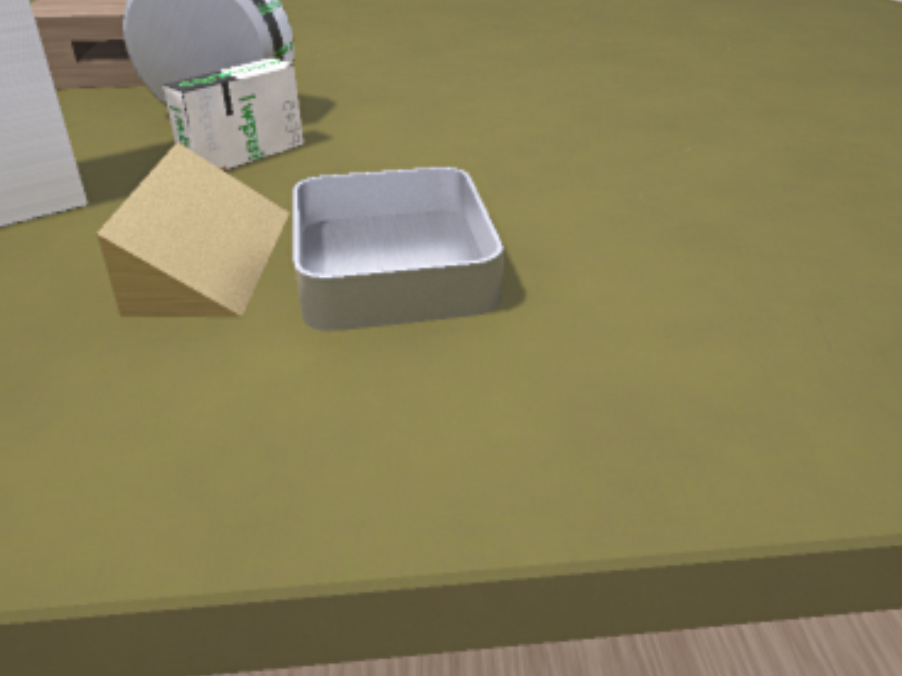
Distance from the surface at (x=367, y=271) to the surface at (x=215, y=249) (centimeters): 7.2
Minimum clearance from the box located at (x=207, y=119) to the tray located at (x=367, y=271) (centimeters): 8.0
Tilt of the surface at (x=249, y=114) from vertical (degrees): 0
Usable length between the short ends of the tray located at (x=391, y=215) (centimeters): 8.4
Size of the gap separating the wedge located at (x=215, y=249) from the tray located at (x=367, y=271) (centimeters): 0.9
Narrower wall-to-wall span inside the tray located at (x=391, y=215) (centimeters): 7.0
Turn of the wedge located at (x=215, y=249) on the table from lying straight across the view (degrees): 88
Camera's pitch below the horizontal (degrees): 34
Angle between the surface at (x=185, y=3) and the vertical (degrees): 0
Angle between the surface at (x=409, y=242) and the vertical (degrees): 90
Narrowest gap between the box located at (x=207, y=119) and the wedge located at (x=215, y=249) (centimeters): 3.8
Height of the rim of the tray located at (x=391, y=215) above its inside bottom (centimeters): 2.0
